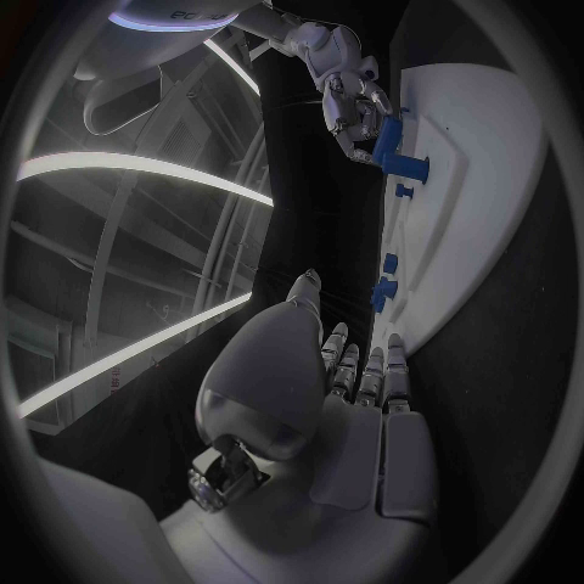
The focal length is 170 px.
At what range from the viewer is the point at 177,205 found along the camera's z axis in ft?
6.224

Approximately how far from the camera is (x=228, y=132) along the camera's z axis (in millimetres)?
2318

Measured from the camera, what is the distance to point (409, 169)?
0.104 metres

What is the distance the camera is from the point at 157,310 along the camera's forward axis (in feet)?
6.705

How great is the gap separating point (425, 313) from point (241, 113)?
374.9 cm

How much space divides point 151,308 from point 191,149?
6.794 feet

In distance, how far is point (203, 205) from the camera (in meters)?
2.299

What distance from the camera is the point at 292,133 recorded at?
1.221 meters

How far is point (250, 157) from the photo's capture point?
7.647ft

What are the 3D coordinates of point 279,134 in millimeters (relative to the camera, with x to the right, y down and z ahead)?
(-145, -1189, 1282)

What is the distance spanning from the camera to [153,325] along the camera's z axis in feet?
6.657

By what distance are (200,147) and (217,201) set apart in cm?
80.4

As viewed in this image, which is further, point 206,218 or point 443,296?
point 206,218

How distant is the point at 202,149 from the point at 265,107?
1.643 metres

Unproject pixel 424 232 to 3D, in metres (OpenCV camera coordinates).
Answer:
(0.101, -0.037, 0.102)

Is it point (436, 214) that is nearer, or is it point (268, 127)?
point (436, 214)

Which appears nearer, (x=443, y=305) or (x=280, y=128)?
(x=443, y=305)
